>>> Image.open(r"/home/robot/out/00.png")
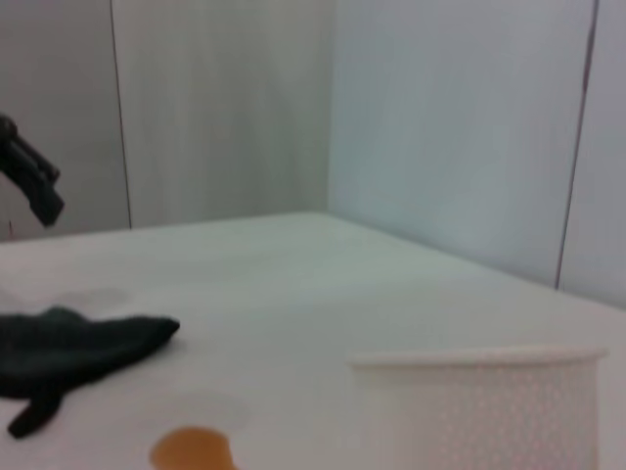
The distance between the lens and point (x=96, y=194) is 56.7 inches.
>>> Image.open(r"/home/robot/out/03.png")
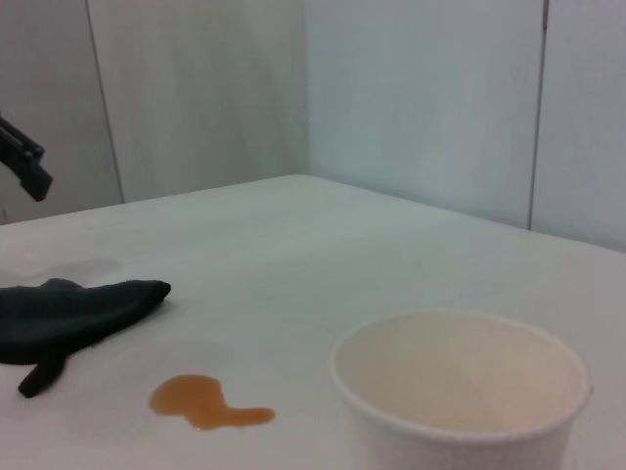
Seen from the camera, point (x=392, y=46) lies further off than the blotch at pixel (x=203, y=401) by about 13.3 inches.
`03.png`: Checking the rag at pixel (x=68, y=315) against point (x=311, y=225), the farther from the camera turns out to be point (x=311, y=225).
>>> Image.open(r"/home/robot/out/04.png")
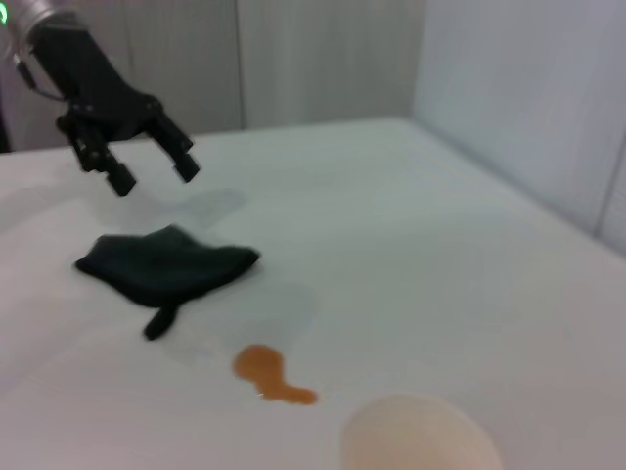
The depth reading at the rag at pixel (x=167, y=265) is 20.6 inches.
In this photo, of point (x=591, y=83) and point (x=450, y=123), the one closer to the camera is point (x=591, y=83).
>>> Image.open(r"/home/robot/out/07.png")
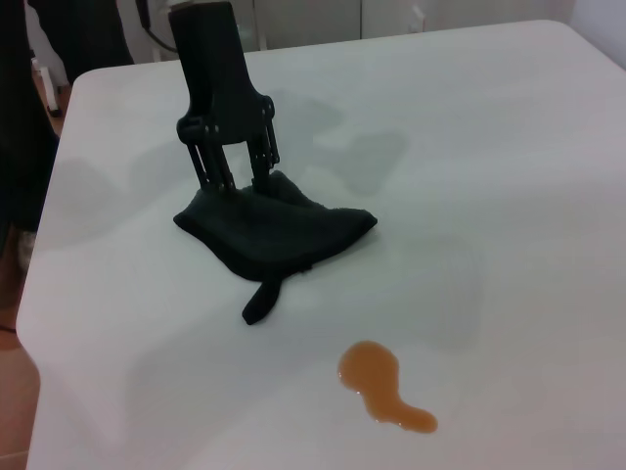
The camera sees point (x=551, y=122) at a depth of 22.4 inches.
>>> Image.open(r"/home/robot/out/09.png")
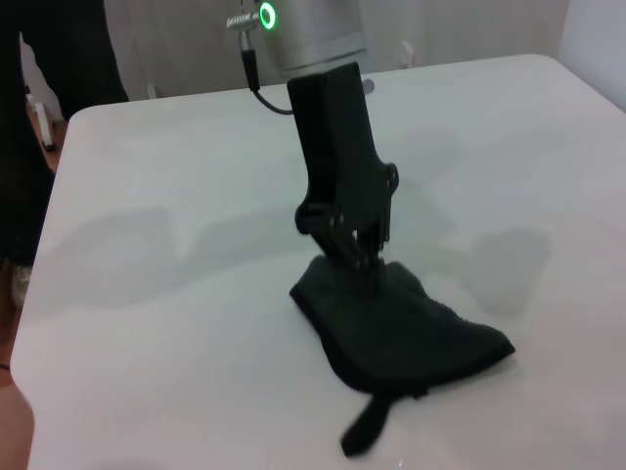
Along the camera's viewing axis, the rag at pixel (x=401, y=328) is 16.5 inches out.
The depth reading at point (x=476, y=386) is 15.1 inches.
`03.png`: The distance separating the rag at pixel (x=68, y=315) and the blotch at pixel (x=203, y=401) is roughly 5.4 inches.
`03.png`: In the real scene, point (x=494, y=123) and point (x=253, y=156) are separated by 21.3 inches, point to point.
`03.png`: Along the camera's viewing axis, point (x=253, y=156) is 40.7 inches out.
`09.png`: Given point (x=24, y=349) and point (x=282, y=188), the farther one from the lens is point (x=282, y=188).
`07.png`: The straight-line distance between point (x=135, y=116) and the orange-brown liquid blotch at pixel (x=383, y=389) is 15.7 inches.
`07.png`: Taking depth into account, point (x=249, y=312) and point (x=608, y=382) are 9.2 inches apart.
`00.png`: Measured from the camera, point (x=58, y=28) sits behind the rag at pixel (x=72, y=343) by 35.9 inches.
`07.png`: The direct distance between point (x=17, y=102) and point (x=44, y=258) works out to 37.1 inches.
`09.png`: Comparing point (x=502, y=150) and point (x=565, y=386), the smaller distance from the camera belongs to point (x=565, y=386).
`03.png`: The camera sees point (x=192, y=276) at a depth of 20.0 inches.
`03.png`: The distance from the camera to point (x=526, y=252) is 20.1 inches.
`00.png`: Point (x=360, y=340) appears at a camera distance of 17.1 inches.
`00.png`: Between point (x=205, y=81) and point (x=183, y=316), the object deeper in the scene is point (x=205, y=81).
